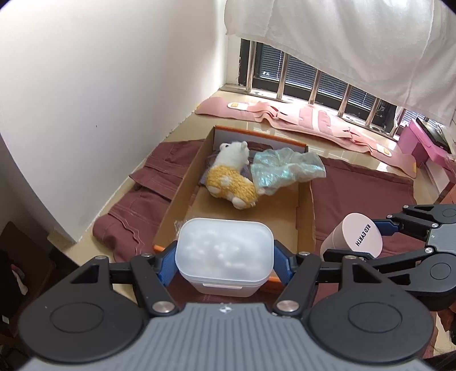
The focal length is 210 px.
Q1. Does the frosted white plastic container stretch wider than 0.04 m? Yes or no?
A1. Yes.

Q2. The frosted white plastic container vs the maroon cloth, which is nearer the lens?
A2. The frosted white plastic container.

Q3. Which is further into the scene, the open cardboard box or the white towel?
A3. The white towel.

